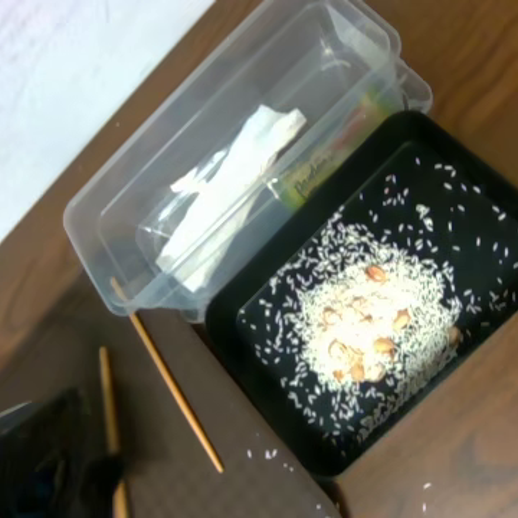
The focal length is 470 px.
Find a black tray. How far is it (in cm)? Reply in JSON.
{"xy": [500, 220], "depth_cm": 38.7}
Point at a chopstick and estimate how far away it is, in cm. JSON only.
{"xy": [183, 407], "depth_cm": 45.6}
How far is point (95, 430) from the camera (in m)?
0.489
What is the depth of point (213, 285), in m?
0.451
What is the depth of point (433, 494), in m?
0.366
